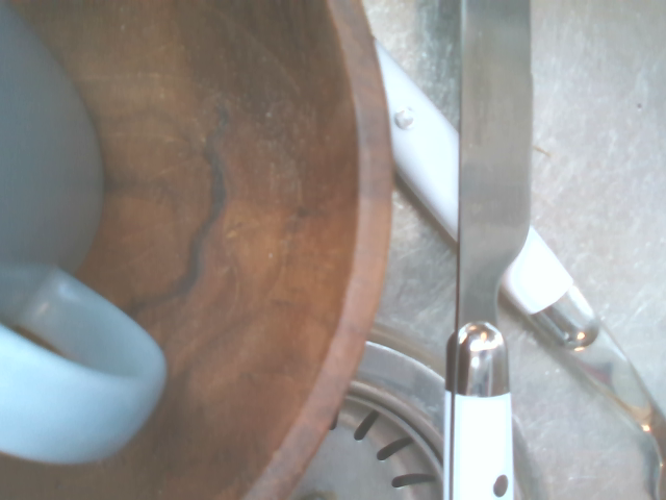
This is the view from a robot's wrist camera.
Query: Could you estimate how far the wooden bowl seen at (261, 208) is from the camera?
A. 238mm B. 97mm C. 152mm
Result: C.
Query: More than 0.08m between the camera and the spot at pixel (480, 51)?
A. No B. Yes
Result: B.
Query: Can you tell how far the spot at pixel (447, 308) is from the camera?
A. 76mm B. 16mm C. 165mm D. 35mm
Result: C.
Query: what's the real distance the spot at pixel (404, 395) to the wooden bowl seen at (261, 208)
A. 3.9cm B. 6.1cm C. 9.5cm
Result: B.
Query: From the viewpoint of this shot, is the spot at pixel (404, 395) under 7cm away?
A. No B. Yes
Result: A.
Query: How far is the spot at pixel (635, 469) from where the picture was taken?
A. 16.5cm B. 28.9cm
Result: A.
